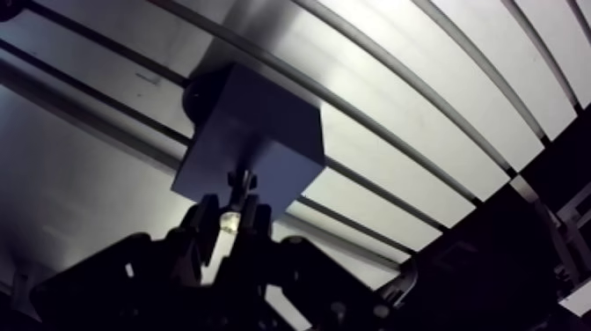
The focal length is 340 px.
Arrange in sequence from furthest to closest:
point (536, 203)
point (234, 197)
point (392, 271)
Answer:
1. point (536, 203)
2. point (392, 271)
3. point (234, 197)

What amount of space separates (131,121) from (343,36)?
7.35 inches

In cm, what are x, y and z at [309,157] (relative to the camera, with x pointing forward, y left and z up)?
(19.9, -1.0, 1.0)

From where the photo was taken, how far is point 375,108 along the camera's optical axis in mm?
252

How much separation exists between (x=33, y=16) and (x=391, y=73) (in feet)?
0.960

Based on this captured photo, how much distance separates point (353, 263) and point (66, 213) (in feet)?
1.109

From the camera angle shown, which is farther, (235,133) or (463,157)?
(463,157)

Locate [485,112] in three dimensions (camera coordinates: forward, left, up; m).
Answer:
(0.248, -0.163, 0.053)

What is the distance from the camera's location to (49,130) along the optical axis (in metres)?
0.252

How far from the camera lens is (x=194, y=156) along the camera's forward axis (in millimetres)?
195

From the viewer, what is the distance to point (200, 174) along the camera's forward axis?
205mm

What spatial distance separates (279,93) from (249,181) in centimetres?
7.1

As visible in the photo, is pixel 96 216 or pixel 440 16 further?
pixel 96 216

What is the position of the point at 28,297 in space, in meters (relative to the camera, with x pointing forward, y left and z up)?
(0.379, 0.410, -0.192)

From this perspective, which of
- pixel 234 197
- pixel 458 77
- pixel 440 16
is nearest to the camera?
pixel 234 197

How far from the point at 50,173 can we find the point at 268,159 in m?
0.258

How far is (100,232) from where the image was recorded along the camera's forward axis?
0.347 metres

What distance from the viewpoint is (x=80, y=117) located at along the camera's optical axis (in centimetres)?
25.4

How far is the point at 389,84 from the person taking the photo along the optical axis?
0.238m

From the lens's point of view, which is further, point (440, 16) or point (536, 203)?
point (536, 203)

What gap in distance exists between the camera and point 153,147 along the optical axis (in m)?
0.284

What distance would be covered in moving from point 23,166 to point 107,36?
7.69 inches

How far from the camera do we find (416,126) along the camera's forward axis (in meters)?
0.261
